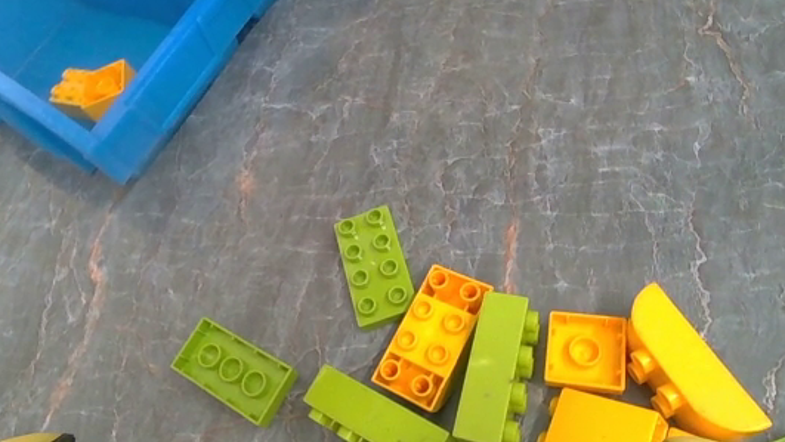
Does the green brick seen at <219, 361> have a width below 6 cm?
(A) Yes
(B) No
(A)
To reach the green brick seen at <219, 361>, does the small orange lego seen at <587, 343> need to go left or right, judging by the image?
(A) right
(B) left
(B)
